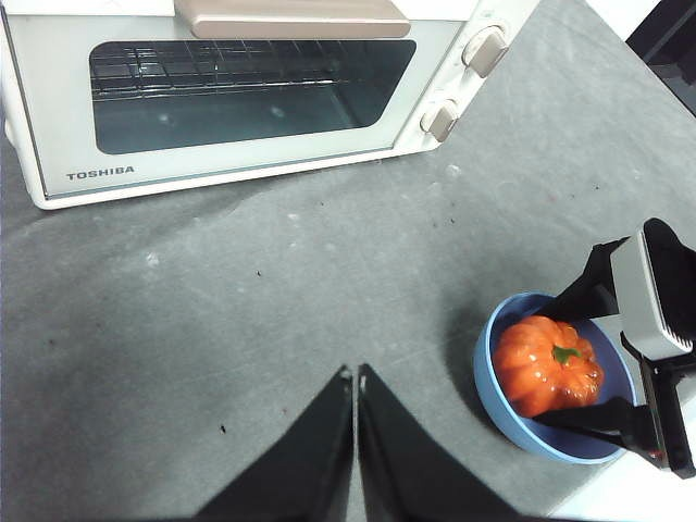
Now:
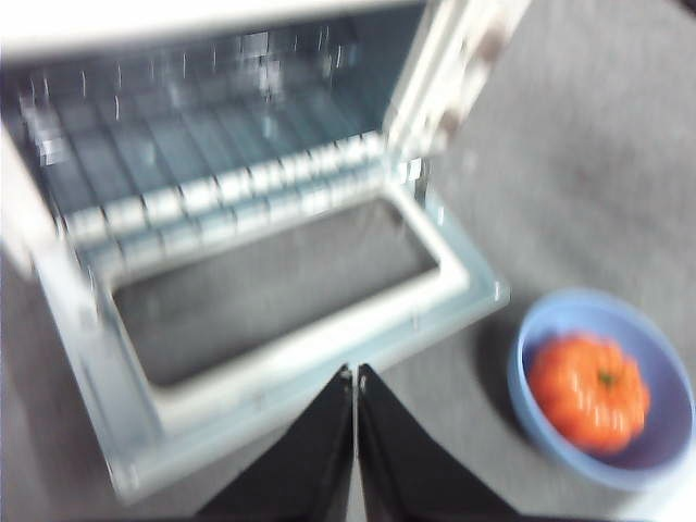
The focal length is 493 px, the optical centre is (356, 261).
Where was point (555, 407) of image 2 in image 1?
[514, 380]
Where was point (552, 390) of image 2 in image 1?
[514, 369]
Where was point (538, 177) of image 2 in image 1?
[513, 193]
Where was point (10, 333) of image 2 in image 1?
[13, 262]
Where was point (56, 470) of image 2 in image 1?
[46, 392]
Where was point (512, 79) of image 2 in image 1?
[496, 106]
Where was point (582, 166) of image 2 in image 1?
[551, 189]
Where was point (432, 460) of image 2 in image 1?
on the gripper
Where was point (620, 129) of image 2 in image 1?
[587, 162]
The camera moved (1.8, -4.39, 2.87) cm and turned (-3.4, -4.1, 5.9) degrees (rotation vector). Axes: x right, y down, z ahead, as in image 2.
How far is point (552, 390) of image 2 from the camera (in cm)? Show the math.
Match in image 1: (514, 369)
Lens distortion: small
With the camera's turn undone = (514, 369) rotated by (3.4, 4.1, -5.9) degrees = (561, 322)
Parallax in y = 322 - 390 = -68 px
Pixels from centre = 322 - 261 = 61 px
Depth = (focal length * move down - pixels from centre * move ahead) / parallax = (493 * (-4.39) - 61 * 2.87) / (-68) = (-2164.27 - 175.07) / (-68) = -2339.34 / (-68) = 34.4 cm
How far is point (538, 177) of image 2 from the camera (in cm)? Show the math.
Match in image 1: (513, 193)
Lens distortion: small
With the camera's turn undone = (513, 193) rotated by (3.4, 4.1, -5.9) degrees = (545, 142)
Parallax in y = 142 - 177 = -35 px
Pixels from centre = 142 - 261 = -119 px
Depth = (focal length * move down - pixels from centre * move ahead) / parallax = (493 * (-4.39) - (-119) * 2.87) / (-35) = (-2164.27 - (-341.53)) / (-35) = -1822.74 / (-35) = 52.1 cm
